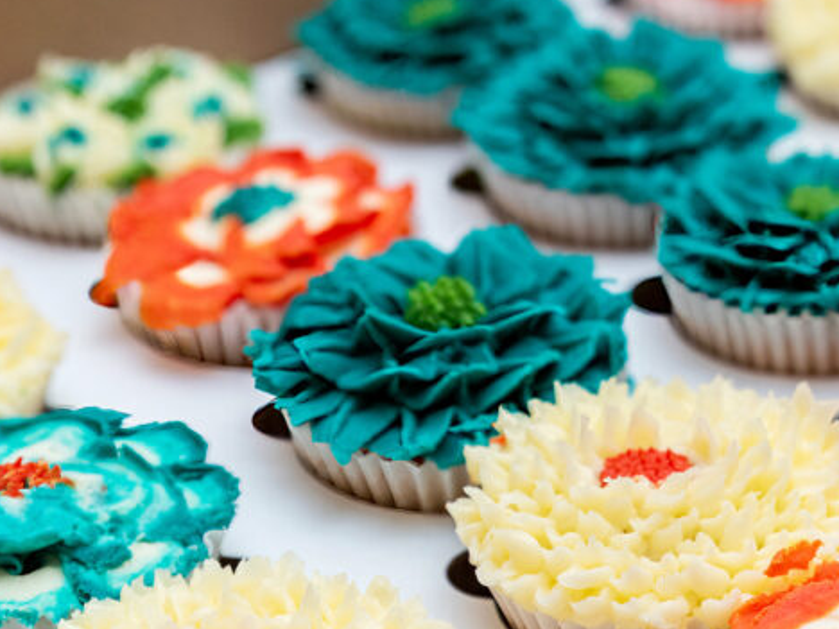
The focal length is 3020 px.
[request] Which is closer to the camera if you compare the pale yellow frosted cupcake seen at 658,518 and the orange and white swirl cupcake seen at 239,244?
A: the pale yellow frosted cupcake B: the orange and white swirl cupcake
[reply] A: the pale yellow frosted cupcake
[request] Please report the distance between the lens and the blue frosted cupcake seen at 431,359.
A: 249 cm B: 123 cm C: 61 cm
[reply] C: 61 cm
[request] Find the depth of the white cupcake with green dots seen at 101,137.
A: 70 cm B: 145 cm
[reply] A: 70 cm
[request] distance from camera to the surface at 147,552?
A: 58 cm B: 27 cm
[reply] A: 58 cm
